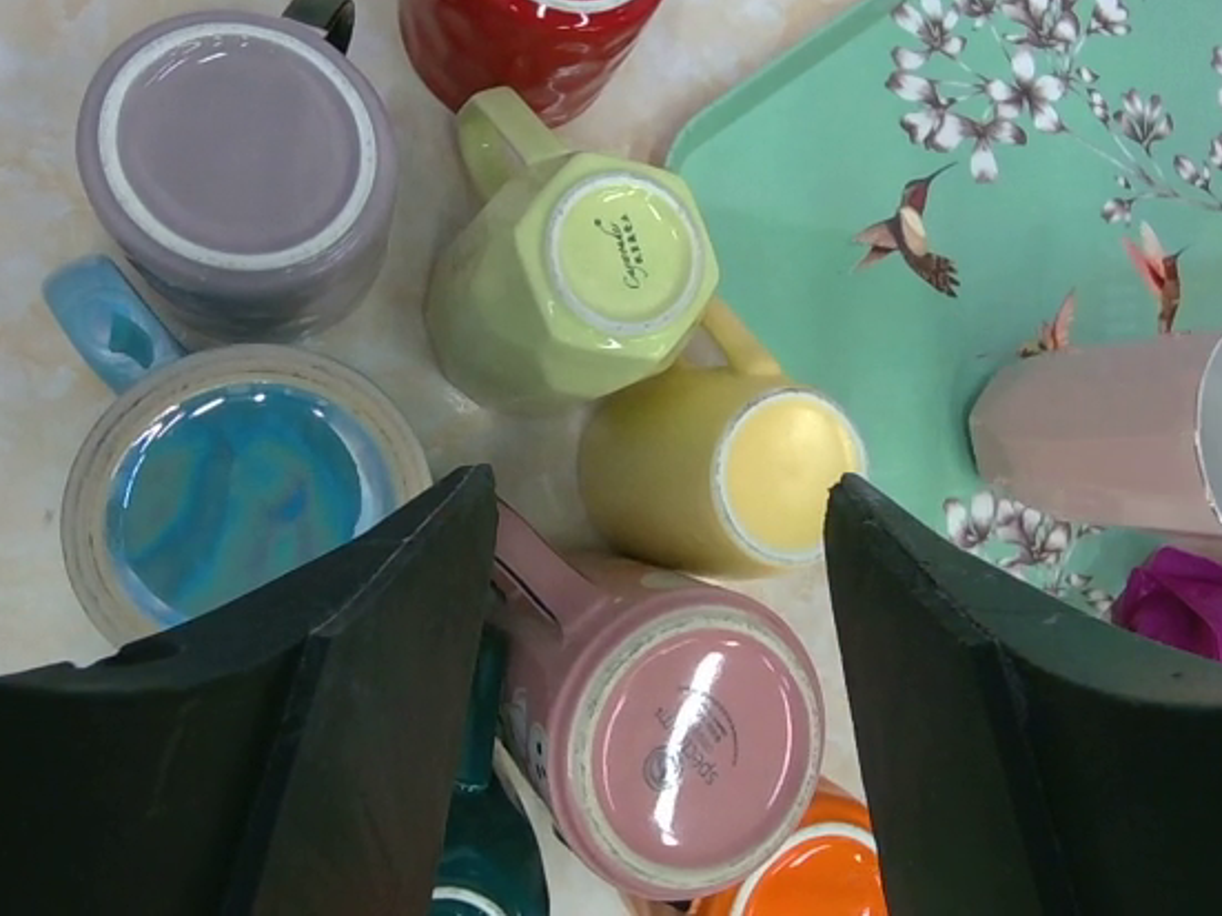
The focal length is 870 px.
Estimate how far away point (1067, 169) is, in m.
0.45
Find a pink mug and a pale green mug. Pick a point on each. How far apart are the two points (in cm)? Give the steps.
Pink mug: at (666, 715), depth: about 23.7 cm
Pale green mug: at (577, 285), depth: about 24.2 cm
Gap across the image: about 12.1 cm
Depth gap = 24.2 - 23.7 = 0.5 cm
Total distance = sqrt(gap across the image^2 + depth gap^2) = sqrt(12.1^2 + 0.5^2) = 12.1 cm
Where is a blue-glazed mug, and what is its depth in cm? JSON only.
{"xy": [236, 462], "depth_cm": 20.6}
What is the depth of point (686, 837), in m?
0.23
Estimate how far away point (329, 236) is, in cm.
24.3
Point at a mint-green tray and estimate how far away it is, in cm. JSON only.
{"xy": [1094, 129], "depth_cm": 46.4}
